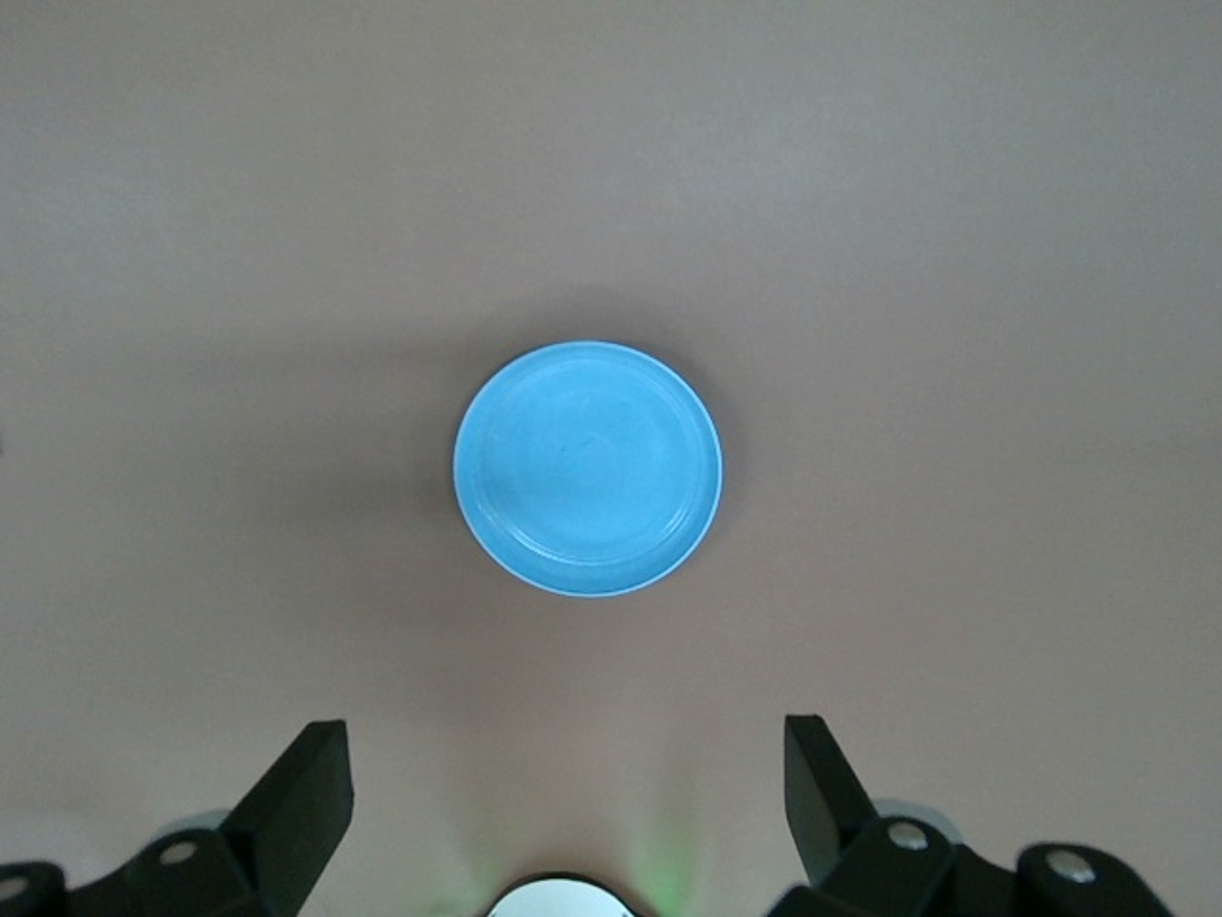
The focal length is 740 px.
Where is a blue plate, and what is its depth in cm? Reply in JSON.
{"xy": [589, 470], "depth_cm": 56.6}
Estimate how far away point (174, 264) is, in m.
0.532
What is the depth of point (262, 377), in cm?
55.5
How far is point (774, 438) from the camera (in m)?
0.560
